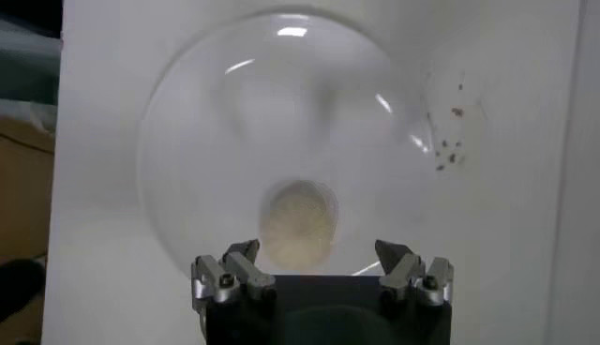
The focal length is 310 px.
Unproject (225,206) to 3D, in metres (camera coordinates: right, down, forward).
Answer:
(-0.087, 0.034, 0.346)

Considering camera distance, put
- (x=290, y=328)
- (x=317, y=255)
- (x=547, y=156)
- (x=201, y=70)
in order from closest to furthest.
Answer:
(x=290, y=328) → (x=201, y=70) → (x=317, y=255) → (x=547, y=156)

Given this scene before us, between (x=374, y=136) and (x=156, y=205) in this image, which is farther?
(x=374, y=136)

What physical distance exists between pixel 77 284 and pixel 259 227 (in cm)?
20.4

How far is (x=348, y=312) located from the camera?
0.456 ft

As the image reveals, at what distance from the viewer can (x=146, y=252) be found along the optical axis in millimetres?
340

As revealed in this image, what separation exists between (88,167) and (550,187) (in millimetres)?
558

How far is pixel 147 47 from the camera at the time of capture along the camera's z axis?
0.331 metres

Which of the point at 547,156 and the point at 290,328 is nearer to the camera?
the point at 290,328

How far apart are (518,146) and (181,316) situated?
458 millimetres

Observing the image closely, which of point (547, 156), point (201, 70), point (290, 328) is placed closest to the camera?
point (290, 328)

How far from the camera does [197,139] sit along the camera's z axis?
13.21 inches

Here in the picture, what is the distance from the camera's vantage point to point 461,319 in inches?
15.50

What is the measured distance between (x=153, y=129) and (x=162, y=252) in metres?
0.130

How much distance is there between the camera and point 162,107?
0.320 m

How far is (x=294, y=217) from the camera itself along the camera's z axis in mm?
355

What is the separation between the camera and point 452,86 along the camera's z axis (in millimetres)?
379

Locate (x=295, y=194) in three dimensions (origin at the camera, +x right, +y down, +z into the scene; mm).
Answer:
(-9, 21, 356)

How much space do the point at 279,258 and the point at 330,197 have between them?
3.55 inches

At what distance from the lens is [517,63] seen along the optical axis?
1.276 feet

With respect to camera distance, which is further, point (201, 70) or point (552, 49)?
point (552, 49)

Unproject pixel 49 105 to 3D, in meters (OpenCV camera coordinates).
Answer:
(-0.665, -0.185, 0.805)

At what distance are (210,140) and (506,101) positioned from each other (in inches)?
14.39
